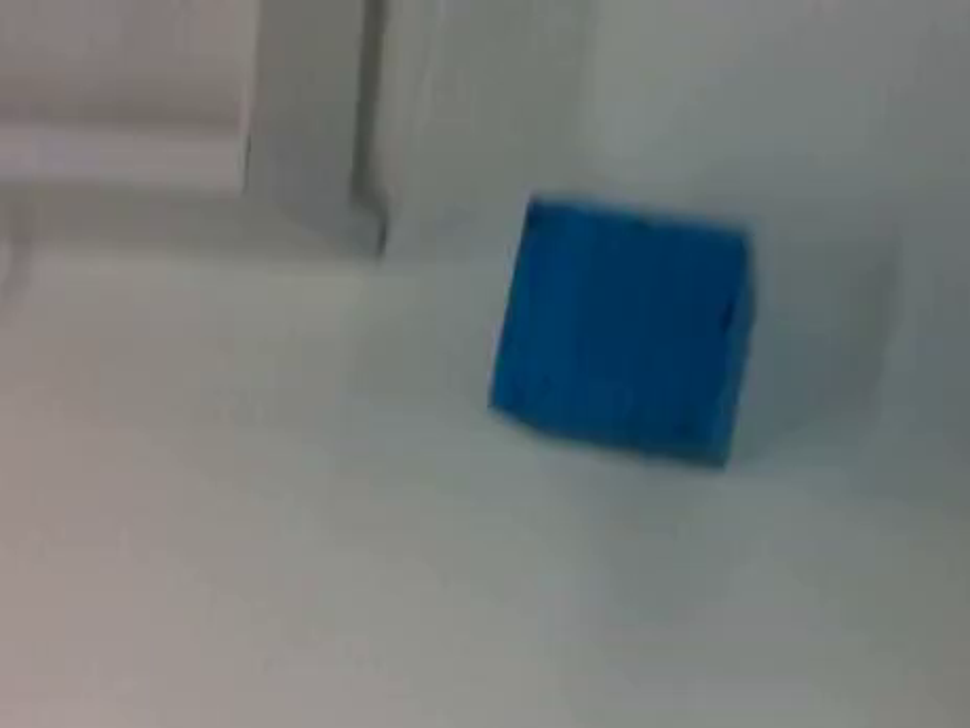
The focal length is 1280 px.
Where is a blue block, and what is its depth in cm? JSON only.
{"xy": [623, 342], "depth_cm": 27.6}
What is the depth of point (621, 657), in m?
0.32
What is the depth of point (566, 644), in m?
0.32
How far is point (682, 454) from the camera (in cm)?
29.4
